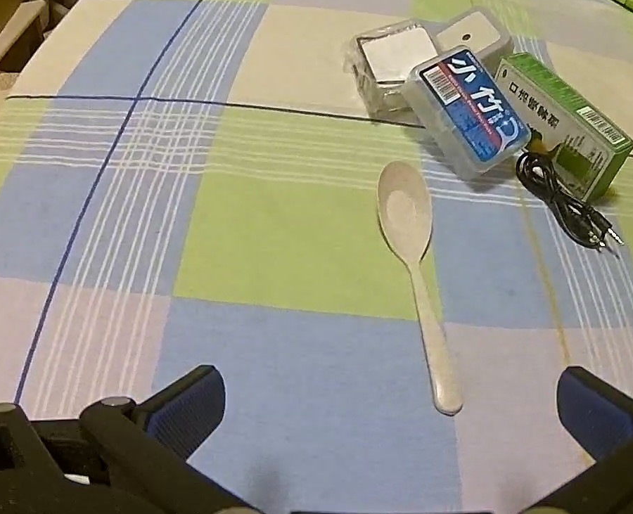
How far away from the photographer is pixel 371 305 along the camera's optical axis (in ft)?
0.923

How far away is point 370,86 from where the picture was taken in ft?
1.220

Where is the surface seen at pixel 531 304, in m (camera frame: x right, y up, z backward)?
(0.124, -0.028, -0.287)

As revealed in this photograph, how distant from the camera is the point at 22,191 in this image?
31.7 cm

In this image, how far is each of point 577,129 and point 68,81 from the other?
0.399 metres

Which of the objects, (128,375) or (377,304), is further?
(377,304)

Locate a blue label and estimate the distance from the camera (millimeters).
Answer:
[468,113], 327 millimeters

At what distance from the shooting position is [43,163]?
334 millimetres

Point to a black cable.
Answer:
[572,211]

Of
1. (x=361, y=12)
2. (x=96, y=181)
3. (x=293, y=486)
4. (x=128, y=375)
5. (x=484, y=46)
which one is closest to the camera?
(x=293, y=486)

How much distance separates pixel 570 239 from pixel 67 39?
46.5 centimetres

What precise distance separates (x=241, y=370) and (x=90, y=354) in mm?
81

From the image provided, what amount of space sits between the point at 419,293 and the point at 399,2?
36.4cm

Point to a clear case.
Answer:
(392, 60)

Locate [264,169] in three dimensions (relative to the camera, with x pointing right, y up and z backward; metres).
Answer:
(-0.035, 0.057, -0.340)

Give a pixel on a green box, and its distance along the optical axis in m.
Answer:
(572,127), 0.321 m

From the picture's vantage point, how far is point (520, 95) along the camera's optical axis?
35.0 cm

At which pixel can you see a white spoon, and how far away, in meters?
[415, 261], 0.300 meters

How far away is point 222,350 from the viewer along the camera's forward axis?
0.259m

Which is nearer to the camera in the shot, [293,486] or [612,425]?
[612,425]

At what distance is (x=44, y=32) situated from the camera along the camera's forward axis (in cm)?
124.2

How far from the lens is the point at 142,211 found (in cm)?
31.2

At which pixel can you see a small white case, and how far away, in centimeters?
(471, 32), 39.6 centimeters
